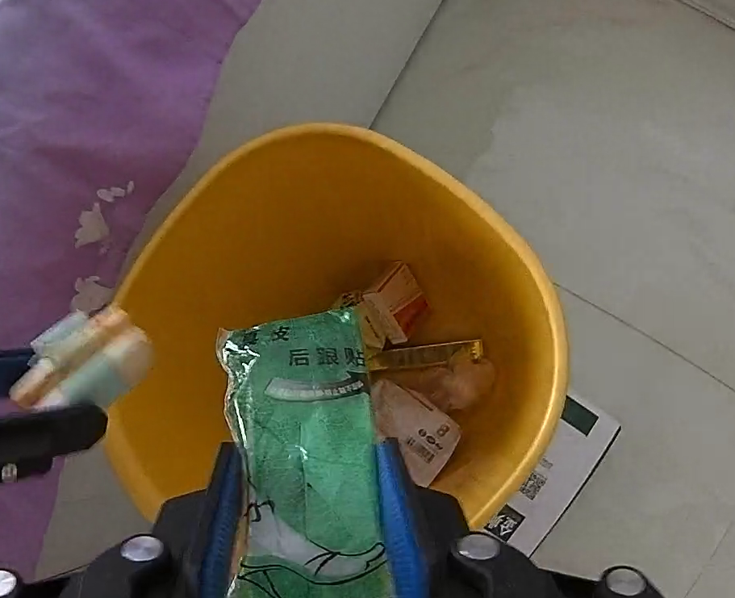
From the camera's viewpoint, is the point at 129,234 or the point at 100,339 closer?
the point at 100,339

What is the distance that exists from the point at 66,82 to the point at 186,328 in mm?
167

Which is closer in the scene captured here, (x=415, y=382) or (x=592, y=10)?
(x=415, y=382)

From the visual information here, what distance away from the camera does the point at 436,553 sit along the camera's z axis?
76mm

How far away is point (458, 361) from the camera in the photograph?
0.394 m

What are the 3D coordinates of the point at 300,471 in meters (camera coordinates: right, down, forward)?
(-0.016, 0.041, 0.113)

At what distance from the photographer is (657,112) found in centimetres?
53.9

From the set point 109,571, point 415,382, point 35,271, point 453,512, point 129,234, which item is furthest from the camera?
point 415,382

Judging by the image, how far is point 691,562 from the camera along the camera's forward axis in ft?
1.440

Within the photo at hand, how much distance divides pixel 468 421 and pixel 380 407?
7.1cm

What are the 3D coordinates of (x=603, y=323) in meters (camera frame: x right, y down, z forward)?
(0.272, 0.024, 0.522)

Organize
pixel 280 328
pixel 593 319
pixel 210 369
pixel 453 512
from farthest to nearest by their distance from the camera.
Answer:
pixel 593 319, pixel 210 369, pixel 280 328, pixel 453 512

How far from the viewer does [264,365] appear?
129 mm

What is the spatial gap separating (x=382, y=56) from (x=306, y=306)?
0.352m

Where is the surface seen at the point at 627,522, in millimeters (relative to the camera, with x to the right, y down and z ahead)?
(308, 249, 474)

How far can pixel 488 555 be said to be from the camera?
0.237 feet

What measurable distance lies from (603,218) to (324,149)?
428 mm

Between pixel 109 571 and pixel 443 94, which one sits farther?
pixel 443 94

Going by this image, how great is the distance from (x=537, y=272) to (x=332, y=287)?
0.250 m

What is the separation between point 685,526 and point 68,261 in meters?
0.656

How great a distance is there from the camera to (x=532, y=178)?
1.869 feet

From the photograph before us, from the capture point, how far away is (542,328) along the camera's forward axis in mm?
199

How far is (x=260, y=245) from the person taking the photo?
31.0 cm
